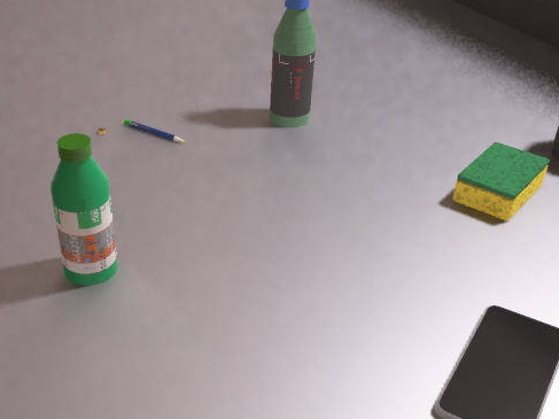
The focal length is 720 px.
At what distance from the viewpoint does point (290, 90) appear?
0.946 meters

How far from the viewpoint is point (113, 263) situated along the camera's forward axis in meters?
0.695

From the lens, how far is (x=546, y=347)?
644 mm

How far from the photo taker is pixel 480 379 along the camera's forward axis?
0.608 meters

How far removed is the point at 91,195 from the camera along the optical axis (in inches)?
25.01

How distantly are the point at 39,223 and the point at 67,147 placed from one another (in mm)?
183

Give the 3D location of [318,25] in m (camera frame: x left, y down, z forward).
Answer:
(-0.067, -0.324, 1.296)

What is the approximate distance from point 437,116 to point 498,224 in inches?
10.04

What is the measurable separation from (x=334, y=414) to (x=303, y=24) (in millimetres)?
515

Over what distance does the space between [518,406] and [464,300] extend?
0.136 metres

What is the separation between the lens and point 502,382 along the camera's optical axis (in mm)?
606

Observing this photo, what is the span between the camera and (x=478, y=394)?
59.4 cm

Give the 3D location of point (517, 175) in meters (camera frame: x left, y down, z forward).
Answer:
(-0.261, -0.038, 0.830)

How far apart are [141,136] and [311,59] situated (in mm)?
241

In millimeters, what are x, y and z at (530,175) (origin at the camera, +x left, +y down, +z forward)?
(-276, -37, 832)

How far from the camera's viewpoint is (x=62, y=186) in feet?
2.070

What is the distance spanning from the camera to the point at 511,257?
0.762m

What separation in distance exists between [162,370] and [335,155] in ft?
1.356
